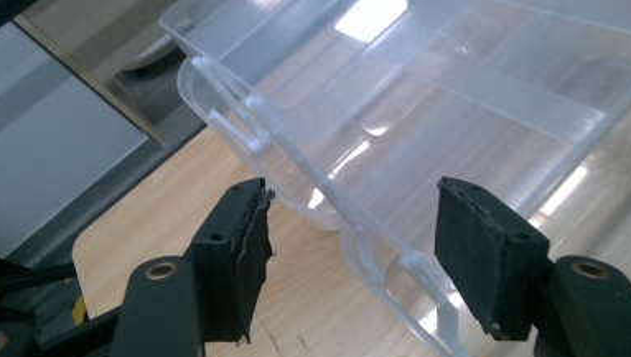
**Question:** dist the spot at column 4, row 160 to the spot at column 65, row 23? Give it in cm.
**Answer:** About 48.6 cm.

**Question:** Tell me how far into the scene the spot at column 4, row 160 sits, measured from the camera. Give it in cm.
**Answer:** About 115.6 cm.

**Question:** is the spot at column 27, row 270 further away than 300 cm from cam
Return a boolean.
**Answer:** False

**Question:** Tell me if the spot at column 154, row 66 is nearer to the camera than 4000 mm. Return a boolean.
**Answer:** True

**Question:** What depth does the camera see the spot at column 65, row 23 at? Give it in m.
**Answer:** About 1.095 m.

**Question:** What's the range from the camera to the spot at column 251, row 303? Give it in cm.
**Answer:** About 8.4 cm.

